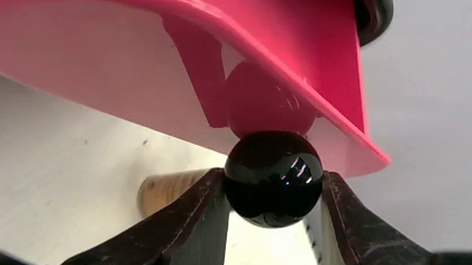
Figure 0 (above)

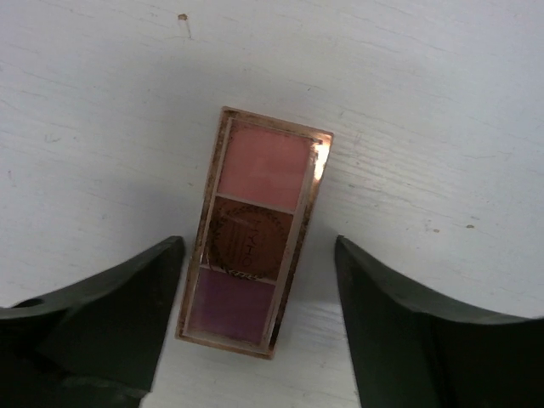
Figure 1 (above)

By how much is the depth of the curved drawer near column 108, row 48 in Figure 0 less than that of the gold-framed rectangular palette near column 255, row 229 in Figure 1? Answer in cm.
6.1 cm

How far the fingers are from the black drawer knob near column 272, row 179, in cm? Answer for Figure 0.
2.4 cm

